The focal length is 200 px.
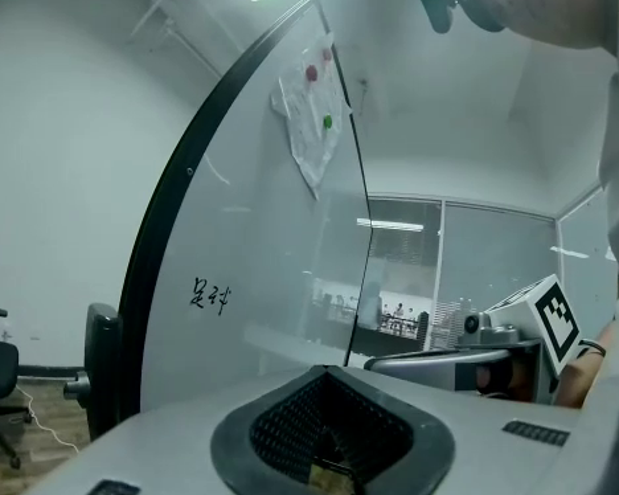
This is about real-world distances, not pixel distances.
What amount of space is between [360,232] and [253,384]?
0.861m

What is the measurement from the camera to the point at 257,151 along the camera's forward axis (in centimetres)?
21.6

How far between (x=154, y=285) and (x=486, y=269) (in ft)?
7.116

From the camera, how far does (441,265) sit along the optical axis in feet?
5.310

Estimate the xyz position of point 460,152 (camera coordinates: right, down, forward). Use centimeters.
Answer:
(168.4, -111.6, 182.9)

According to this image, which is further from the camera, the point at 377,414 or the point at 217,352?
the point at 217,352

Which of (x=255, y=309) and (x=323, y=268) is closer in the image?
(x=255, y=309)

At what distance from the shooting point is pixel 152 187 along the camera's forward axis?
1.554 m

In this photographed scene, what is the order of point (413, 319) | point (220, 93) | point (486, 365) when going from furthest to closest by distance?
point (413, 319) → point (220, 93) → point (486, 365)

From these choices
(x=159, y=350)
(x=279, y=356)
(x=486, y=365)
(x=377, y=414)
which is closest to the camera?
(x=377, y=414)

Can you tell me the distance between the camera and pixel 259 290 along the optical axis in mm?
253

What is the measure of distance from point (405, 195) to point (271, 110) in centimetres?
205.9

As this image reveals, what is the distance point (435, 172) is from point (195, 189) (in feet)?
7.855

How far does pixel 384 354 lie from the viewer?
1.580 meters

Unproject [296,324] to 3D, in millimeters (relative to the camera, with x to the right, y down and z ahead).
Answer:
(-26, 150, 370)

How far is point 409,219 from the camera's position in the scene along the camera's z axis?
187.1 cm

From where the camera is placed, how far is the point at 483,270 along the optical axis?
4.735 feet

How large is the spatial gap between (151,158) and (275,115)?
6.542 feet

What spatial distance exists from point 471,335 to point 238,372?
269 millimetres

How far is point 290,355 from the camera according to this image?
0.352m

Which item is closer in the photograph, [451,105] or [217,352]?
[217,352]

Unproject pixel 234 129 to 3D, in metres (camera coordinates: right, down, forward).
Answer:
(-0.074, -0.118, 0.180)

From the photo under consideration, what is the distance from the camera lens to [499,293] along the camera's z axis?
1.326m
